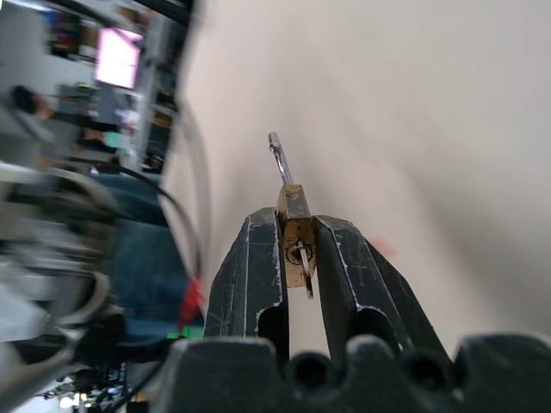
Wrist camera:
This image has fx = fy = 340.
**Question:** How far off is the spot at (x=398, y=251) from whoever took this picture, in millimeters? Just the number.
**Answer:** 166

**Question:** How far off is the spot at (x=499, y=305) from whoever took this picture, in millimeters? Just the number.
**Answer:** 122

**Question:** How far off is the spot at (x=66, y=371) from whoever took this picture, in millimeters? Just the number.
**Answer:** 350

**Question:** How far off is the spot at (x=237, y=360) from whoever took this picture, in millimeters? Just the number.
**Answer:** 56

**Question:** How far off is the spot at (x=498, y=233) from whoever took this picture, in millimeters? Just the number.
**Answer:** 127

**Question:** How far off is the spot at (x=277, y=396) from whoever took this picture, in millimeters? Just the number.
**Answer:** 50

